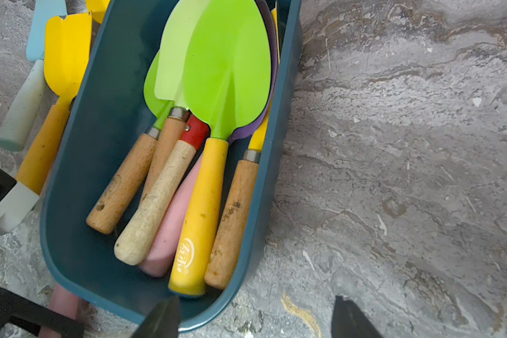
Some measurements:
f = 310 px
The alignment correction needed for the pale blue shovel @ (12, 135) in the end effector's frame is 24.8 cm to the left and 4.7 cm down.
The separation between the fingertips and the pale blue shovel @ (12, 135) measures 33.2 cm.
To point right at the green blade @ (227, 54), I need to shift 2.5 cm to the left and 3.6 cm up.
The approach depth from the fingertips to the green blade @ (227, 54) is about 17.9 cm.
